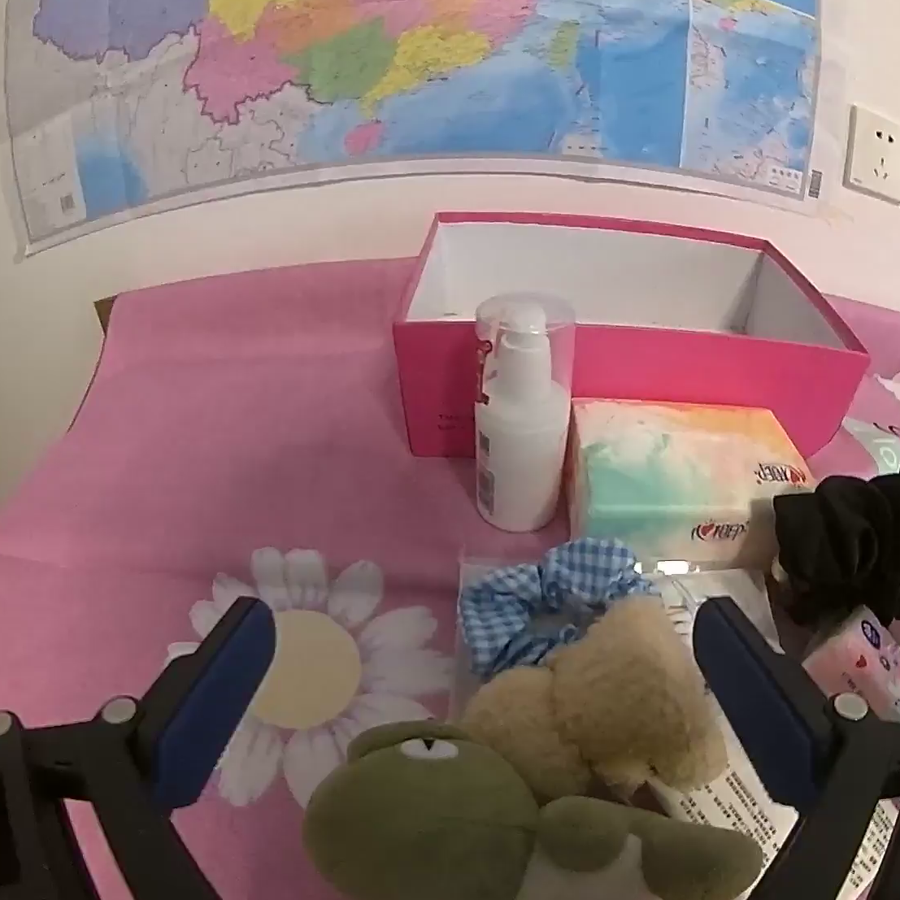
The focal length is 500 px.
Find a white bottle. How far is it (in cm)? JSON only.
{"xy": [523, 410], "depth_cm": 21.6}
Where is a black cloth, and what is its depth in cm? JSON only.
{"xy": [857, 542], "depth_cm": 15.5}
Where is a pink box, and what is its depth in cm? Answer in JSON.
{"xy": [685, 311], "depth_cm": 40.1}
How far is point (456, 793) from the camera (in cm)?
10.9
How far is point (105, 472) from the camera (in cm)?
29.1
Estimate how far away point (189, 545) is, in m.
0.245
